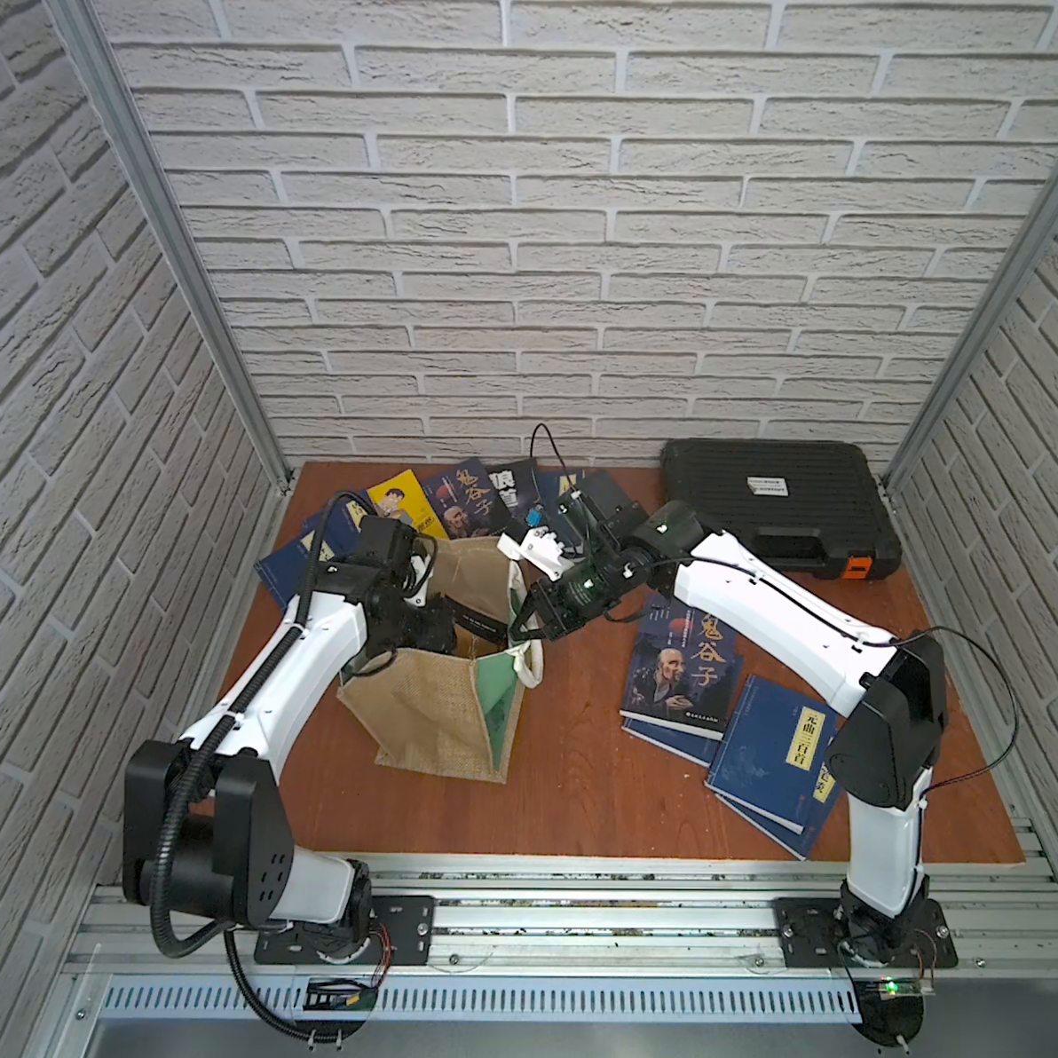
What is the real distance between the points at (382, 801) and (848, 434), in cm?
100.7
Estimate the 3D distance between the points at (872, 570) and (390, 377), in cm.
86.9
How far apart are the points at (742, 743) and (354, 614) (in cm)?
57.9
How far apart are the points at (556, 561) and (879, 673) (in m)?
0.350
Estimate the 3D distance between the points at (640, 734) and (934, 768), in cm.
41.7
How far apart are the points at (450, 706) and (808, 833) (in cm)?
48.4
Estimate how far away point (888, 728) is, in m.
0.464
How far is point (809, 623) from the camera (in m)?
0.524
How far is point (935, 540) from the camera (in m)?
1.143
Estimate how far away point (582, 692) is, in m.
0.953
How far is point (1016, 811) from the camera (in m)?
0.873
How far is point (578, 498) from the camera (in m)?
0.640
